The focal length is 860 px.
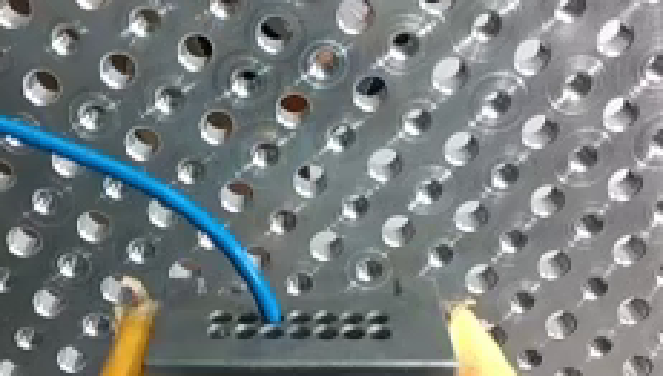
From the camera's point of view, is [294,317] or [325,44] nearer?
[294,317]

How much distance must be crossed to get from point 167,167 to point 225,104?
23 mm

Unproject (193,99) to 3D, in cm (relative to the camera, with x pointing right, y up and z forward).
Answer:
(-3.5, 2.3, 21.8)

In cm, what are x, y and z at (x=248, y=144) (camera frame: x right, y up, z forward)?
(-2.2, 1.1, 22.4)

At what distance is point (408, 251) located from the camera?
9.40 inches

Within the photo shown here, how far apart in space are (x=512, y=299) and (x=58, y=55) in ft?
0.462

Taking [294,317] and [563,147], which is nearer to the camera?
[294,317]

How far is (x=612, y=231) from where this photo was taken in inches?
9.42

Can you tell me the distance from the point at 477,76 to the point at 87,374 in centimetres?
14.0

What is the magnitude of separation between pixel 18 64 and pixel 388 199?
0.101 metres

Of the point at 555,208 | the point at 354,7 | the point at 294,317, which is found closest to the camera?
the point at 294,317

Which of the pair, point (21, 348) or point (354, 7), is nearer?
point (354, 7)

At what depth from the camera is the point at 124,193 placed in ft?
0.751

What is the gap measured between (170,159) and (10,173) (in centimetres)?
4.5

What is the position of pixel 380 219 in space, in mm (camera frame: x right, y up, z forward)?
(13, -9, 235)

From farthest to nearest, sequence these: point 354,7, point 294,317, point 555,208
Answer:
point 555,208 > point 354,7 > point 294,317

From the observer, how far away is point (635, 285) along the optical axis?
0.809ft

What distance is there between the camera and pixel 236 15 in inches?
8.28

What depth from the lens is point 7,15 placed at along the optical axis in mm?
209

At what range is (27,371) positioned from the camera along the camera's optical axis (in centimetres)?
25.0

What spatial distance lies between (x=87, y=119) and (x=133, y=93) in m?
0.015

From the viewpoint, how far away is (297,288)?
24.3 centimetres

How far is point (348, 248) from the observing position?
0.238m
